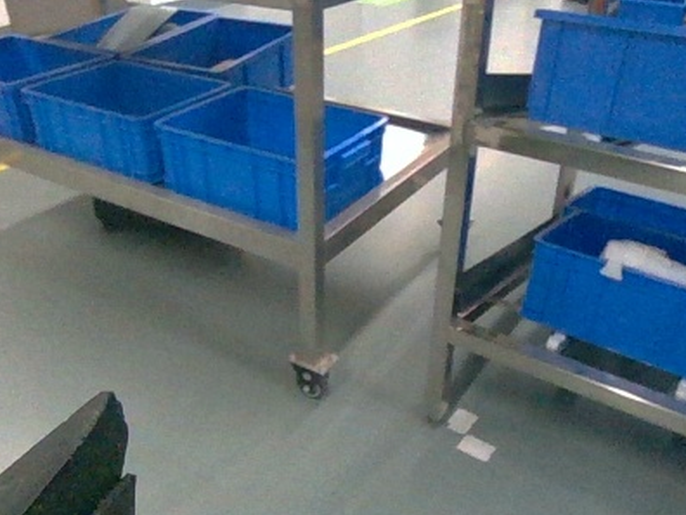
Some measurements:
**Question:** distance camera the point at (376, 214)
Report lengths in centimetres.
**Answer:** Roughly 157.7 centimetres

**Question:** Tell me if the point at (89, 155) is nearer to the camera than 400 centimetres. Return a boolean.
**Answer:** True

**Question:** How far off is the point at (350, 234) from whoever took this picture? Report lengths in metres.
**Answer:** Roughly 1.491 metres

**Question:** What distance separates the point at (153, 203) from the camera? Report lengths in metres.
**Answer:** Roughly 1.609 metres

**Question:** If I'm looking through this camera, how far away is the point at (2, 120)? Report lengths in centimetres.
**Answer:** Roughly 188.4 centimetres

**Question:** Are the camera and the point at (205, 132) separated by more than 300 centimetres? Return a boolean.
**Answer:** False

